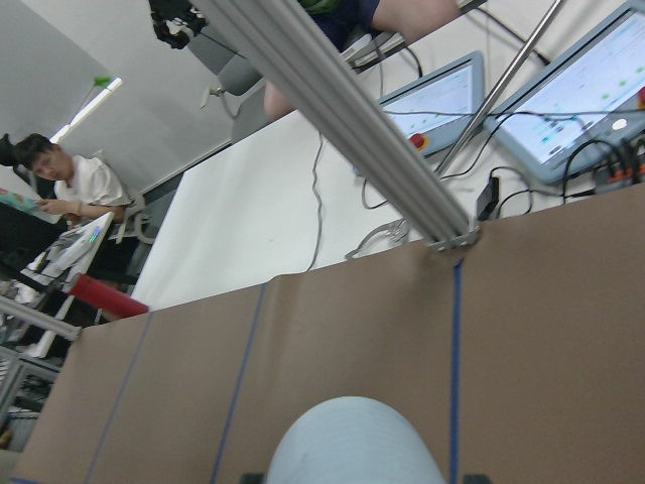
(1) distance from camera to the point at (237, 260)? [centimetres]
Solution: 121.4cm.
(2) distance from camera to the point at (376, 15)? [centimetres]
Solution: 134.2cm.
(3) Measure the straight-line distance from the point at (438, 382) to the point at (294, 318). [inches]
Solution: 11.7in.
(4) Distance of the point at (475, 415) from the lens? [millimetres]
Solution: 513mm.
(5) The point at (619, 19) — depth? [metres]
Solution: 0.754m.
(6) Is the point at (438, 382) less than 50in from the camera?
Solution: Yes.
